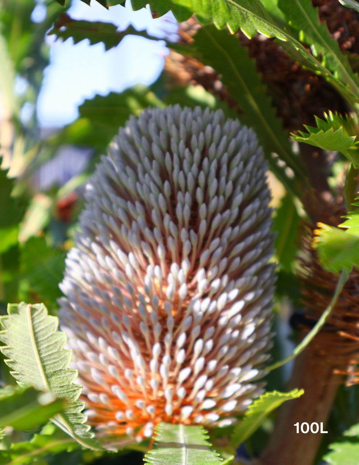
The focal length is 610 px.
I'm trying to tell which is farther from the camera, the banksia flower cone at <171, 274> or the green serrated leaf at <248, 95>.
The green serrated leaf.
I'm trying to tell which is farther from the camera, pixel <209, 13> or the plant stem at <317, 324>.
The plant stem at <317, 324>.
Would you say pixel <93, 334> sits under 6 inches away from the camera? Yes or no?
No.
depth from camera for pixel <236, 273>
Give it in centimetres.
23.6 centimetres.
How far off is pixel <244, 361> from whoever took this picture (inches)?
9.1 inches.
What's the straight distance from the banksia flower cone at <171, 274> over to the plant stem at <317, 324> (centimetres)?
5.9 centimetres.
